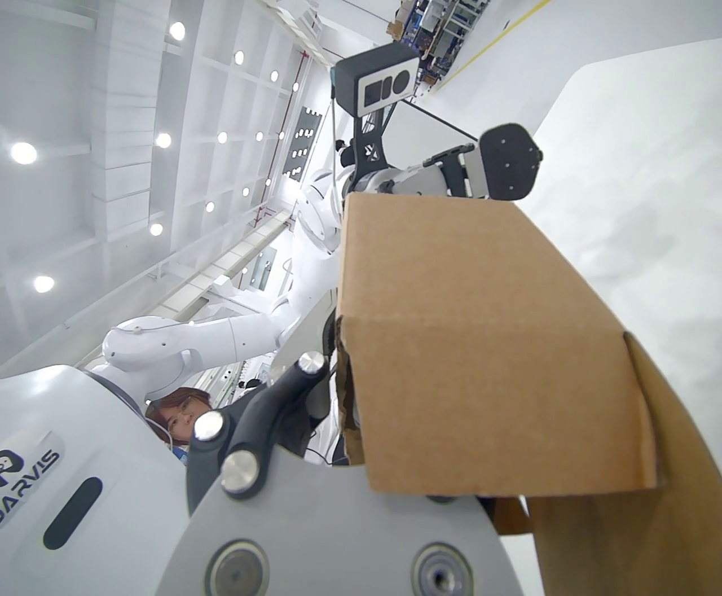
camera to the spot at pixel column 281, row 200 distance pls
Give it in cm. Answer in JSON. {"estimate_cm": 695}
What's the camera's distance to the spot at pixel column 635, row 213 (cm)? Answer in JSON. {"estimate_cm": 23}
Tell me the distance from the viewpoint to the spot at pixel column 199, row 92. Give it in cm. Answer in JSON. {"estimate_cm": 411}
Which one is deeper in the image, the spot at pixel column 129, row 35 or the spot at pixel column 160, row 186? Answer in JSON. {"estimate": "spot at pixel column 160, row 186"}
Between the spot at pixel column 199, row 92 and the spot at pixel column 281, row 200, what's the distance (cm)? Answer in JSON. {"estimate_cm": 303}
Which is farther out, the spot at pixel column 471, row 257 or the spot at pixel column 74, row 292? Answer in JSON. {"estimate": "spot at pixel column 74, row 292"}
If you measured straight from the spot at pixel column 74, row 292 to the spot at pixel column 471, row 257 with a ruler, what would you get (cm)? Answer in JSON. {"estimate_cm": 557}
